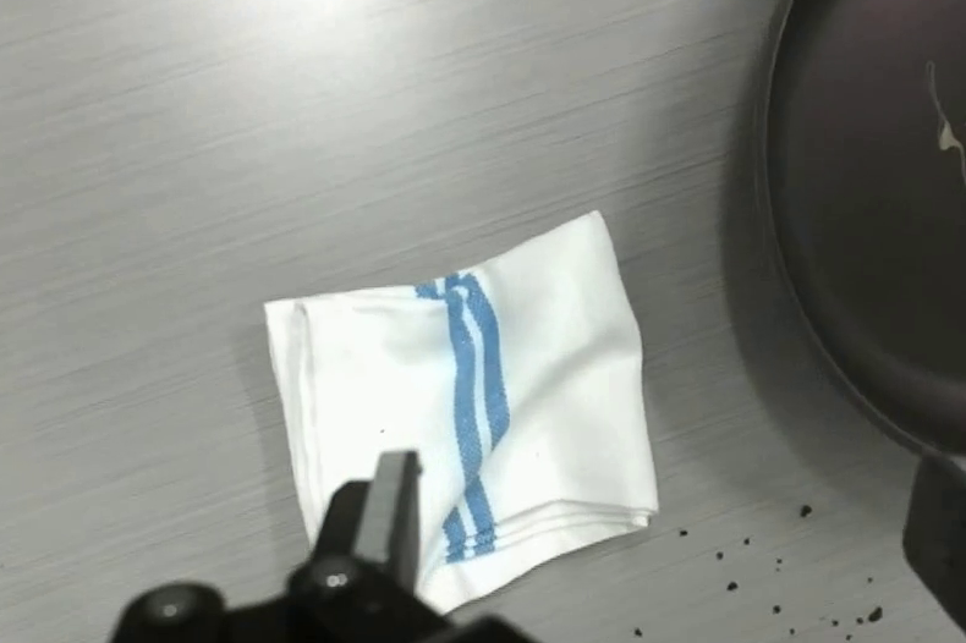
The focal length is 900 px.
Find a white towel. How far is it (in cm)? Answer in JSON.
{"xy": [472, 368], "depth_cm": 41.1}
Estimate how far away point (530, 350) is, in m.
0.41
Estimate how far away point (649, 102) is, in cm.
41.6
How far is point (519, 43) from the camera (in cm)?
40.6
